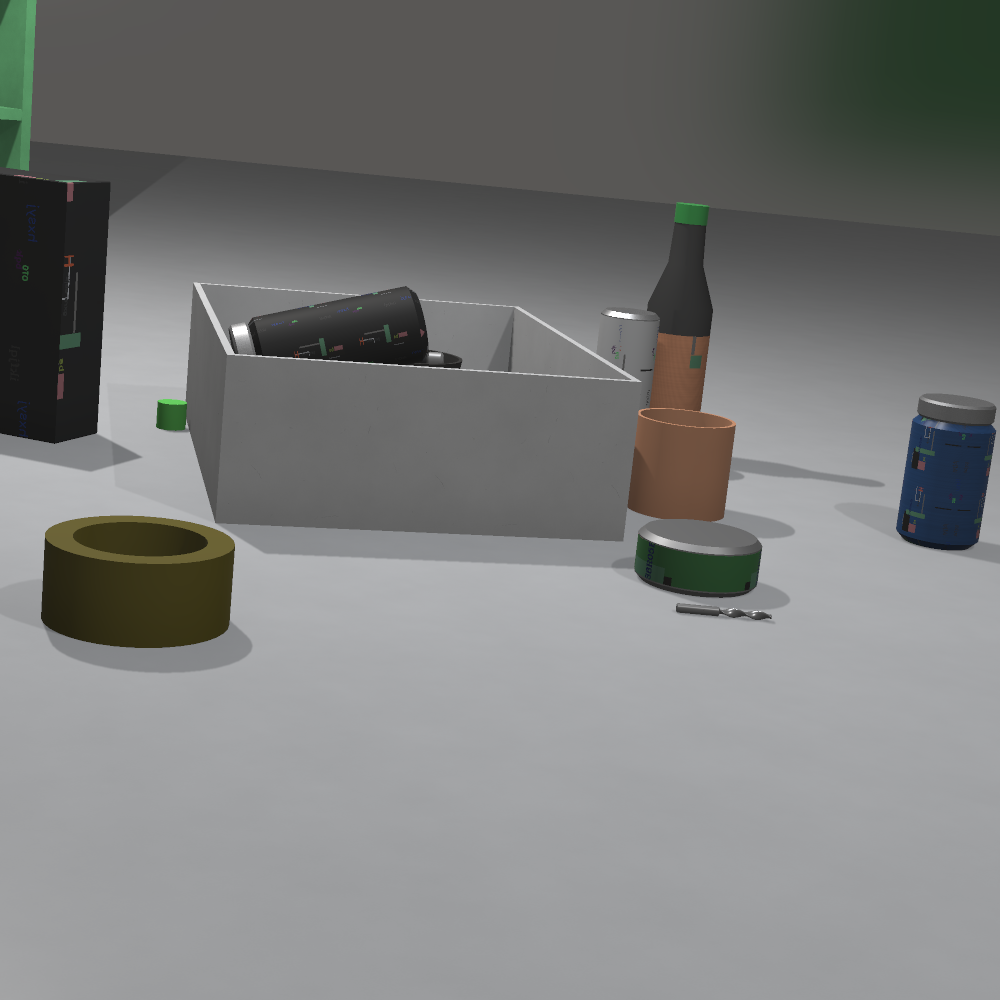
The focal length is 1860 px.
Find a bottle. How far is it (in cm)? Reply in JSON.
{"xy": [682, 315], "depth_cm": 167.8}
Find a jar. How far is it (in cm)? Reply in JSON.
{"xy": [947, 472], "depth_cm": 144.1}
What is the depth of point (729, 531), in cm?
129.0
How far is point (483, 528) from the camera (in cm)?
135.3
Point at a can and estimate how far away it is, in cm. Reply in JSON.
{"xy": [698, 558], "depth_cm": 123.7}
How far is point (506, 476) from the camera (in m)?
1.348
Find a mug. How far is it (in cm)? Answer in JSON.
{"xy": [681, 464], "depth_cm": 145.4}
